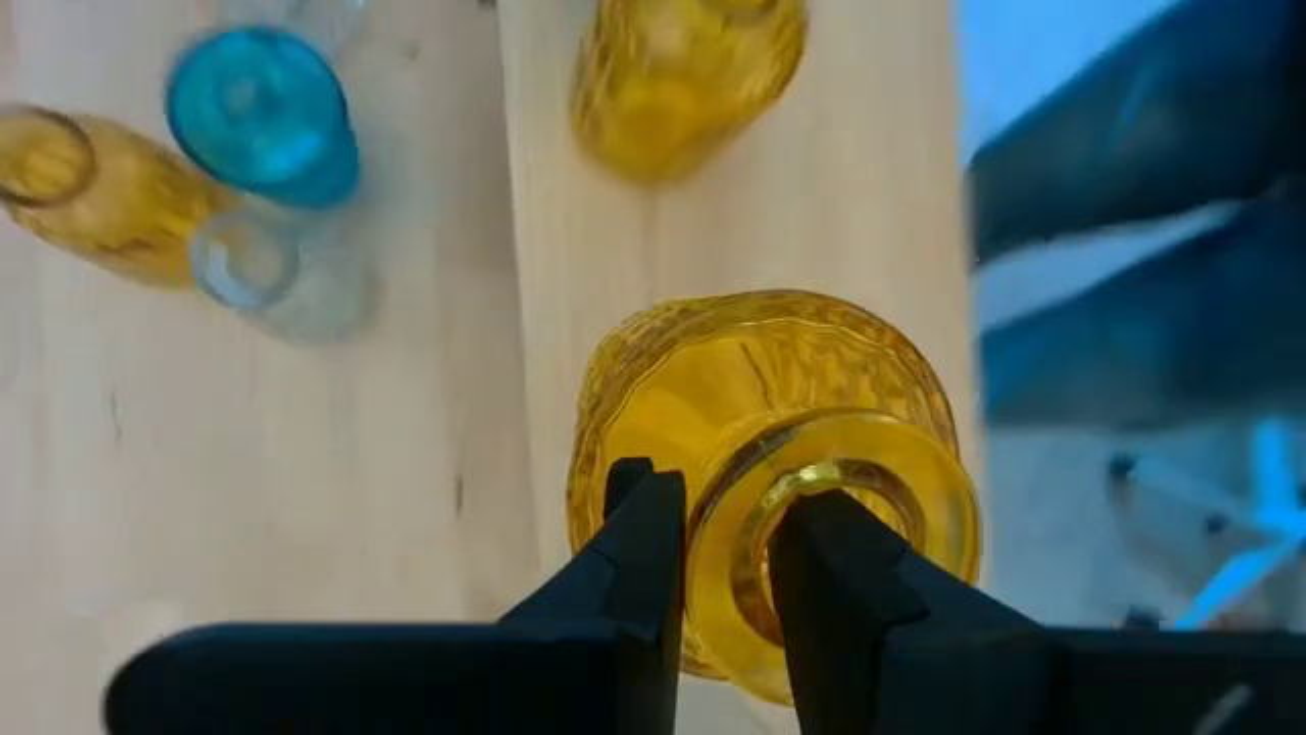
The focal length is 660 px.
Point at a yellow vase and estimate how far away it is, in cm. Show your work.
Position in the image: (103, 192)
Opposite edges: (69, 250), (128, 131)
Apparent size = √((128 - 69)² + (250 - 131)²) = 133 px
True size ≈ 5.2 cm
Distance = focal length × true size / apparent size = 660 × 5.2 / 133 = 25.8 cm
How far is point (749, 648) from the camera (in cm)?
9.1
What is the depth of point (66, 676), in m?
0.326
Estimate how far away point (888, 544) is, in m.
0.075
